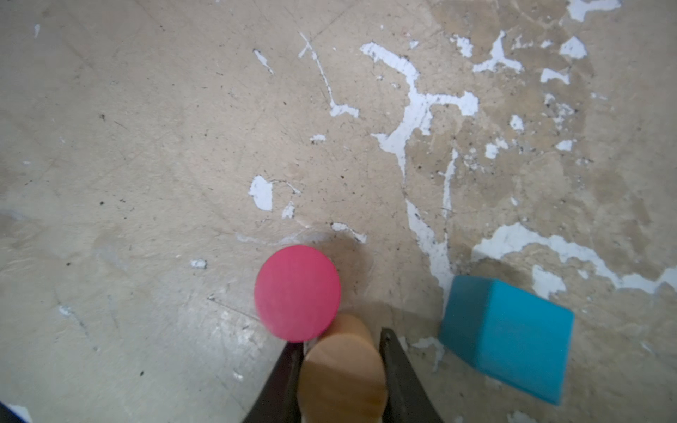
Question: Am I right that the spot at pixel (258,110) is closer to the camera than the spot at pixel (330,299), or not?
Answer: No

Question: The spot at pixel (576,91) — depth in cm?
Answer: Approx. 13.2 cm

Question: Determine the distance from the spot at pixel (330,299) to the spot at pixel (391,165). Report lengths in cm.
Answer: Approx. 7.2 cm

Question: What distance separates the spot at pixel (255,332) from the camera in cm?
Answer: Approx. 10.7 cm

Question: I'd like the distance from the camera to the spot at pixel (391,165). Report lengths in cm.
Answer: Approx. 12.2 cm

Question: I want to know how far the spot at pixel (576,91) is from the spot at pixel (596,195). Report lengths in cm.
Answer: Approx. 5.6 cm

